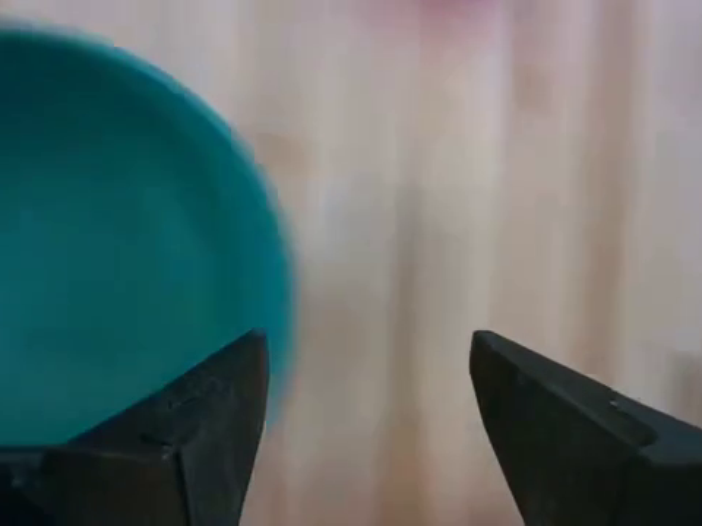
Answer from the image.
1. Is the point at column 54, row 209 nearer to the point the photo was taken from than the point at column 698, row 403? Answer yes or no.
Yes.
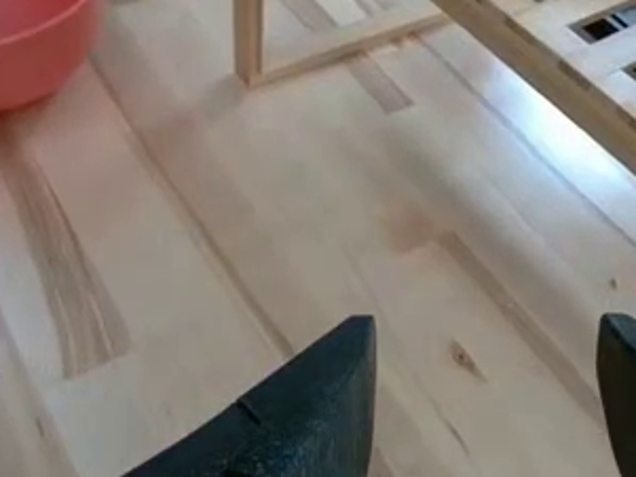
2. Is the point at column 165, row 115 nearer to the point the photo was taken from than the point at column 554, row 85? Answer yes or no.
No.
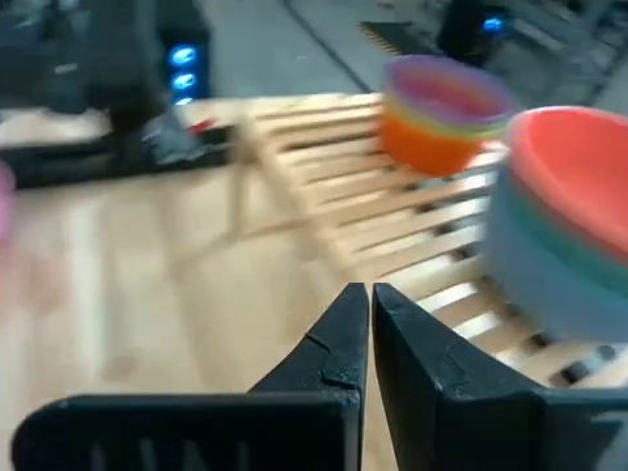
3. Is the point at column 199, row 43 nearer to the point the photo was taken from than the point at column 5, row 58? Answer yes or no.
No.
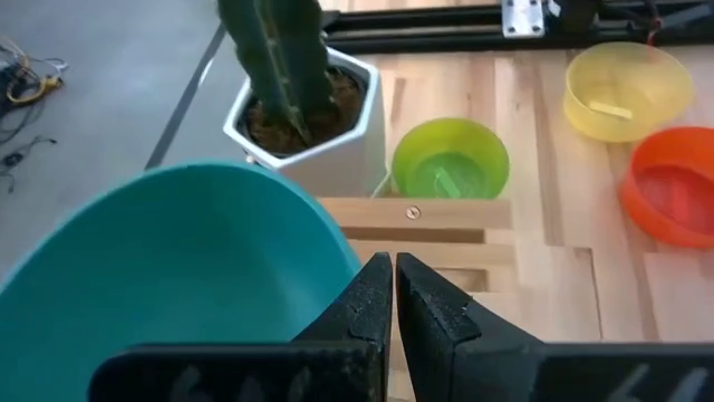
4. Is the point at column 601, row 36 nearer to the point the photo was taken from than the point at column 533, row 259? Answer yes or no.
No.
